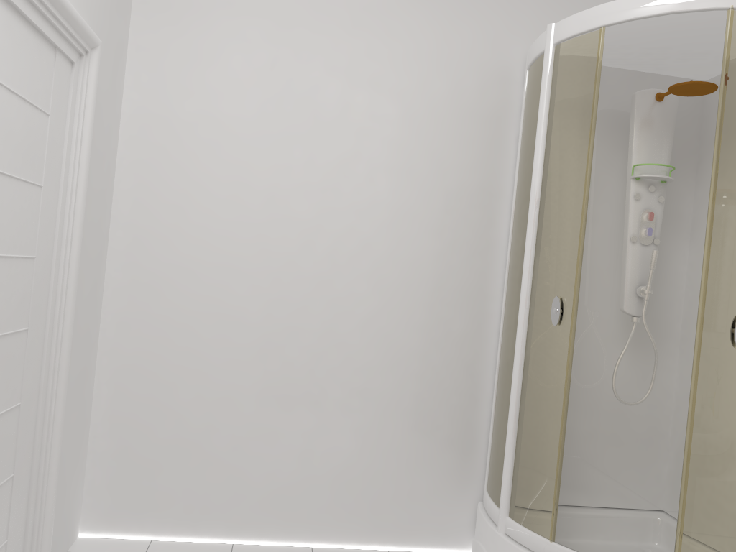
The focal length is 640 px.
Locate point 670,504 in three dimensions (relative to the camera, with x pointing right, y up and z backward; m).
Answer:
(1.37, -1.03, -2.87)

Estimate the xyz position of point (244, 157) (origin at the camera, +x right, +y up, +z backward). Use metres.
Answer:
(-0.52, 0.50, -2.69)

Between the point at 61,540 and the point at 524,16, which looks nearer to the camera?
the point at 61,540

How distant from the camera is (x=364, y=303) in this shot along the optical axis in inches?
109

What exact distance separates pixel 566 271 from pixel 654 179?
28.3 inches

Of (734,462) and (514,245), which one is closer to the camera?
(734,462)

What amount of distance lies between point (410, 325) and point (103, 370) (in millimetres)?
1299

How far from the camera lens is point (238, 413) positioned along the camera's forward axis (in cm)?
270

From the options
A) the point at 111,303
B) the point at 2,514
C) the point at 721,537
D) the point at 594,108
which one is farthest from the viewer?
the point at 111,303

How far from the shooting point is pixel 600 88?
2.86 m

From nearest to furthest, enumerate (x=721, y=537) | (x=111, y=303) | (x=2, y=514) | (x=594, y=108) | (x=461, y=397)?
(x=2, y=514)
(x=721, y=537)
(x=594, y=108)
(x=111, y=303)
(x=461, y=397)

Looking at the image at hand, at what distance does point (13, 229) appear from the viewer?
1.70 meters

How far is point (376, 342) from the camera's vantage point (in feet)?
9.08

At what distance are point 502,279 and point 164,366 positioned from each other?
1502mm

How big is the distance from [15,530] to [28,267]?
0.80 metres

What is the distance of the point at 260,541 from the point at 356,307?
108 cm

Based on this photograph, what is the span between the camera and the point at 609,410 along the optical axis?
9.47 feet

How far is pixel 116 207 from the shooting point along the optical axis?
262 centimetres

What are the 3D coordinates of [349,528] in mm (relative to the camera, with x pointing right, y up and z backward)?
(-79, -1095, -2763)

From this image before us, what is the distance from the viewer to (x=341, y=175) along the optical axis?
274cm

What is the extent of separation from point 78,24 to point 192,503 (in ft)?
6.16

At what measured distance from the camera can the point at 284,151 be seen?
271 cm

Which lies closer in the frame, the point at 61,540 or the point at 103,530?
the point at 61,540
